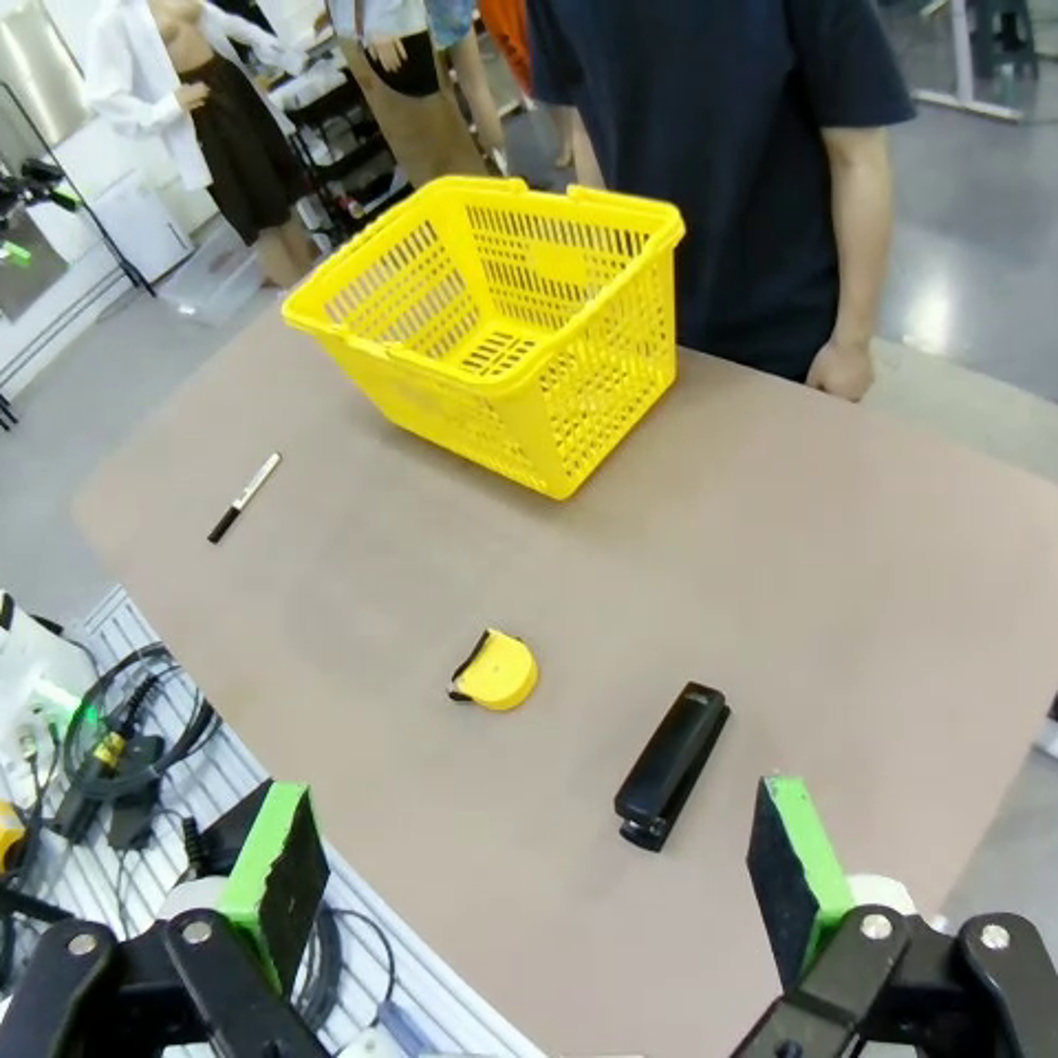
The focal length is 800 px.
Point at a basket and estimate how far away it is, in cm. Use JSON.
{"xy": [503, 314], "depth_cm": 92.6}
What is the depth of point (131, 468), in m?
1.060
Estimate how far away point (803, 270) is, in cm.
86.6
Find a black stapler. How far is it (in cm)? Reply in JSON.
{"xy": [649, 803], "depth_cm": 50.0}
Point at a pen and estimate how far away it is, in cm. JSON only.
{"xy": [263, 474], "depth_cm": 92.6}
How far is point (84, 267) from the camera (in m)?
3.889
